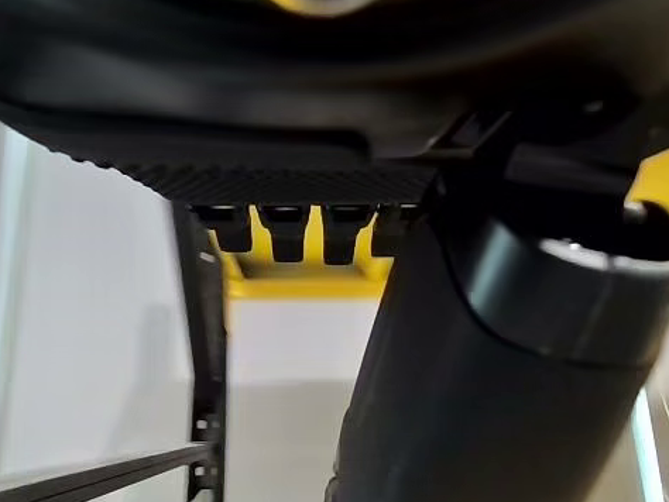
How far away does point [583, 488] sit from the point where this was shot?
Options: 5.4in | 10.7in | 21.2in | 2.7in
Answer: 2.7in
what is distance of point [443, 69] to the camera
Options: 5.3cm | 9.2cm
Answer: 5.3cm
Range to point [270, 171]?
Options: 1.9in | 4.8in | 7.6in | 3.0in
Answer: 3.0in
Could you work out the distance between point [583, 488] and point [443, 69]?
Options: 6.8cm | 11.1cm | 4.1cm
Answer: 6.8cm
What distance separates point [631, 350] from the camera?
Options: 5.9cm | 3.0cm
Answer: 5.9cm
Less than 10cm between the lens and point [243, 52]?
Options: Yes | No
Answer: Yes
